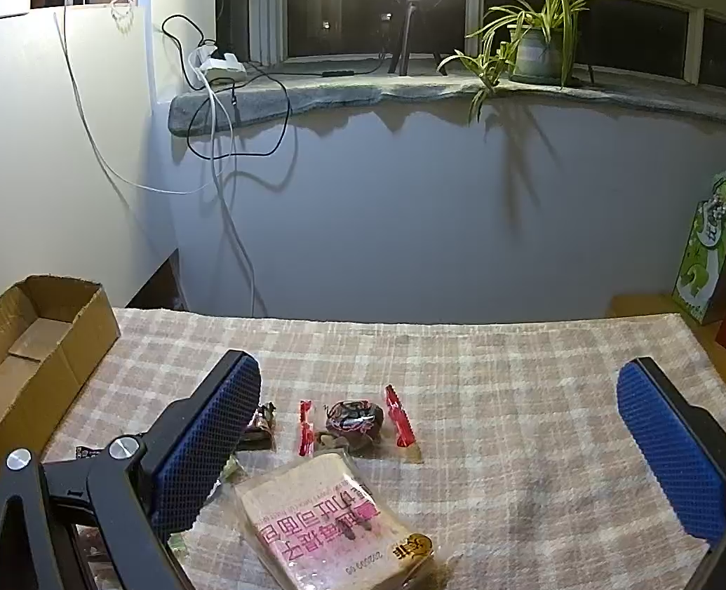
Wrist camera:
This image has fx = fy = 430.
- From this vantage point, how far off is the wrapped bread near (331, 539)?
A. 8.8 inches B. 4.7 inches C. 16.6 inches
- A.
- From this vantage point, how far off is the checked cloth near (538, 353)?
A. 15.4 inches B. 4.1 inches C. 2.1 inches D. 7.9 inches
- A.
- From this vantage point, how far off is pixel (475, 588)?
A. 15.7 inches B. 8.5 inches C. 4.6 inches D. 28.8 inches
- B.
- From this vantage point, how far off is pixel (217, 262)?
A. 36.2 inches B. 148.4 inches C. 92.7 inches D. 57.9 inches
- A.
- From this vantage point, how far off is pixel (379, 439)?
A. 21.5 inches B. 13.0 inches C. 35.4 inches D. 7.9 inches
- B.
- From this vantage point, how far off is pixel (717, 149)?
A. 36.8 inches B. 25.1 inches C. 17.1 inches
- B.
